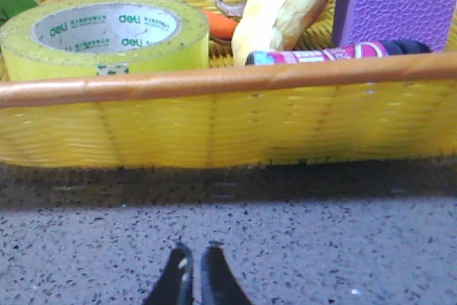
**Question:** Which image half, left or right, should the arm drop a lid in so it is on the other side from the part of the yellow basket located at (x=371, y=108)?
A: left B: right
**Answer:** A

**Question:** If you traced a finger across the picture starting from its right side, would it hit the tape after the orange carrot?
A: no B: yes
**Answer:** B

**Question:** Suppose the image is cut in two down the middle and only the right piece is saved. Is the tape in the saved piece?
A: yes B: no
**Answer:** B

